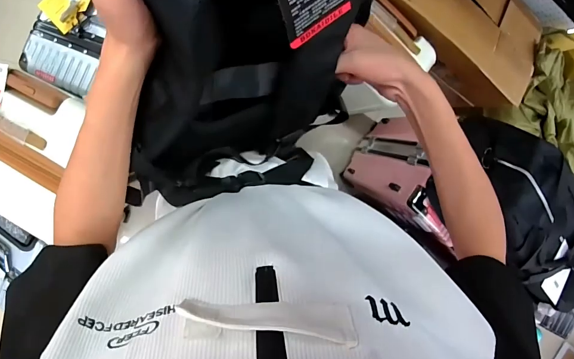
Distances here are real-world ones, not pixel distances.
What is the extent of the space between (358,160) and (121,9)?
1346 millimetres

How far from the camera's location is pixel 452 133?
1.188 ft

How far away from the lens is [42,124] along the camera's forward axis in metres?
0.631

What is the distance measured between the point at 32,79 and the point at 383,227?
74.9 cm

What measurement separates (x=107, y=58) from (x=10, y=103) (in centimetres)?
61.0

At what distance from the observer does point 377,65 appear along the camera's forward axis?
0.362m

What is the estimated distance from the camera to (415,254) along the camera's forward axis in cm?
30.7

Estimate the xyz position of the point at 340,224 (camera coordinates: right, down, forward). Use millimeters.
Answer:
(51, 41, 347)

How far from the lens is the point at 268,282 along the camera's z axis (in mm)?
260

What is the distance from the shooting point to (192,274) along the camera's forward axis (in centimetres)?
26.7

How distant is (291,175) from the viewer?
1.544 ft

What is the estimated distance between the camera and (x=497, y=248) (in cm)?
38.5

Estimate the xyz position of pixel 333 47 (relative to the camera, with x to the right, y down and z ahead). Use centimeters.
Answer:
(5.2, -13.3, 35.5)

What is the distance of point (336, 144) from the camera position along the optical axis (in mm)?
1671

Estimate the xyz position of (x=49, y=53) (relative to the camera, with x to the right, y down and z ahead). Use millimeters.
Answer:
(-550, -326, 712)
